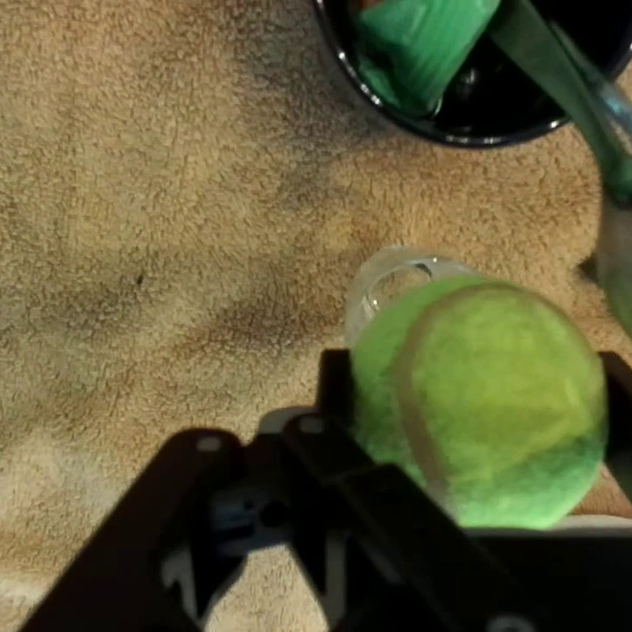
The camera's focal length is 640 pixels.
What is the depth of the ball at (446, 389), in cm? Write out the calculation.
Real size ≈ 6.0 cm
Endpoints: (349, 353), (605, 448)
Apparent size = sqrt((605 - 349)^2 + (448 - 353)^2) = 273 px
Distance = focal length * real size / apparent size = 640 * 6.0 / 273 = 14.1 cm
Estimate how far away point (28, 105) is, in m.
0.233
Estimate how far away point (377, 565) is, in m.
0.085
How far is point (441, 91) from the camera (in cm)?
16.3
